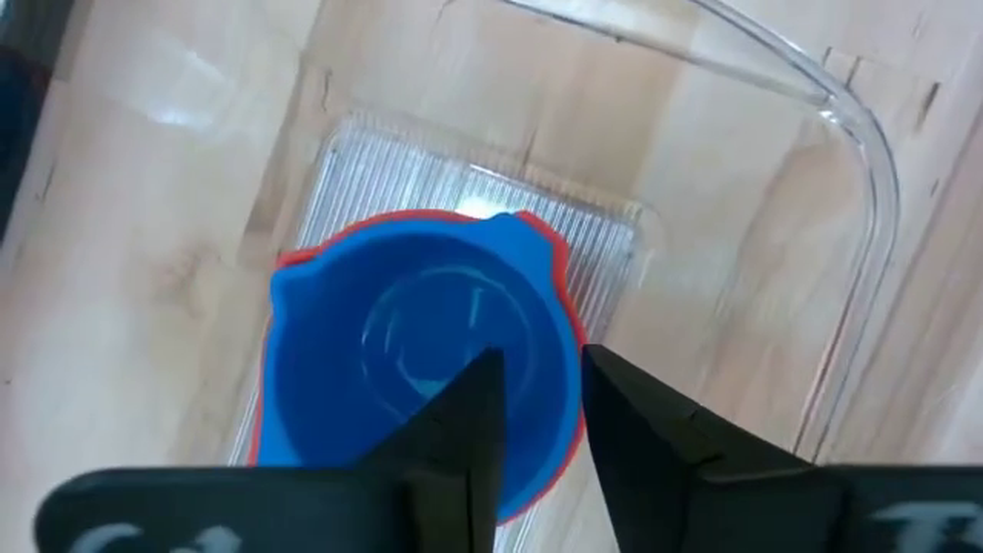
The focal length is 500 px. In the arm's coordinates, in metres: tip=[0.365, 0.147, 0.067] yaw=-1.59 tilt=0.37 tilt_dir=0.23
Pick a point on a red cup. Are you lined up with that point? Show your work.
Red cup: pixel (559, 271)
Spot straight below the gripper: (543, 335)
Gap right in the image: about 0.005 m
Gap up in the image: about 0.022 m
Image right, in the arm's axes = (cos(yaw), sin(yaw)) = (cos(-1.59), sin(-1.59)) = (-0.019, -1.000)
Image up, in the arm's axes = (-sin(yaw), cos(yaw)) = (1.000, -0.019)
Move = gap right * image right + gap up * image up = 0.005 * (-0.019, -1.000) + 0.022 * (1.000, -0.019) = (0.022, -0.005) m
Goal = tip + move = (0.365, 0.147) + (0.022, -0.005) = (0.387, 0.142) m
Distance to move = sqrt(0.022^2 + (-0.005)^2) = 0.023 m
Lined up (within 0.02 m)? 0.023 >= 0.02, so no
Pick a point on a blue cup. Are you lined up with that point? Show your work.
Blue cup: pixel (417, 361)
Spot straight below the gripper: (543, 335)
Gap right in the image: about -0.041 m
Gap up in the image: about -0.007 m
Image right, in the arm's axes = (cos(yaw), sin(yaw)) = (cos(-1.59), sin(-1.59)) = (-0.019, -1.000)
Image up, in the arm's axes = (-sin(yaw), cos(yaw)) = (1.000, -0.019)
Move = gap right * image right + gap up * image up = -0.041 * (-0.019, -1.000) + (-0.007) * (1.000, -0.019) = (-0.006, 0.041) m
Goal = tip + move = (0.365, 0.147) + (-0.006, 0.041) = (0.359, 0.188) m
Distance to move = sqrt((-0.006)^2 + 0.041^2) = 0.041 m
Lined up (within 0.02 m)? 0.041 >= 0.02, so no
